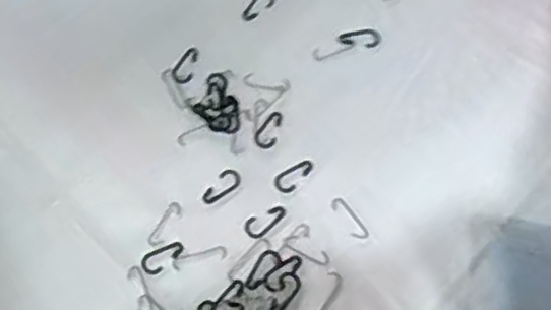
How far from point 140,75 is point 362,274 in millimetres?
264

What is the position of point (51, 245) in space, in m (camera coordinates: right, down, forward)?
(-0.184, 0.074, 0.582)

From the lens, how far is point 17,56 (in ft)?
2.160

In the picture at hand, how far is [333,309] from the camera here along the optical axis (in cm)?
57.8

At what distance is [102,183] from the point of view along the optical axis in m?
0.609

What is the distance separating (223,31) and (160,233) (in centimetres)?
19.8

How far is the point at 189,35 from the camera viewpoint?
65.8cm

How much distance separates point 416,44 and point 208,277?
286mm

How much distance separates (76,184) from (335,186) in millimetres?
222

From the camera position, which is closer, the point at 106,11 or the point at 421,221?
the point at 421,221

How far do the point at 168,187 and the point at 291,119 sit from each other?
12.4 cm

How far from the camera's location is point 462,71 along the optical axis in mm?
657

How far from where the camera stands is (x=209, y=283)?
583 mm

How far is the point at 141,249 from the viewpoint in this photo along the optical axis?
0.588 meters

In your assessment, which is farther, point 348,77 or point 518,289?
point 348,77

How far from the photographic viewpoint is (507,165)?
62.9 cm

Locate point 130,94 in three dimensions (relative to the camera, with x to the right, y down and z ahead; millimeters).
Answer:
(-131, -55, 642)

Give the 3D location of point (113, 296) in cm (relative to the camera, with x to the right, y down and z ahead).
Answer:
(-13.1, 11.4, 57.6)

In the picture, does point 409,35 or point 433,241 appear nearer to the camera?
point 433,241

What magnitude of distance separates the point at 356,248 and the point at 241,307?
10.6 centimetres

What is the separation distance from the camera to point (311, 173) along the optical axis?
618mm
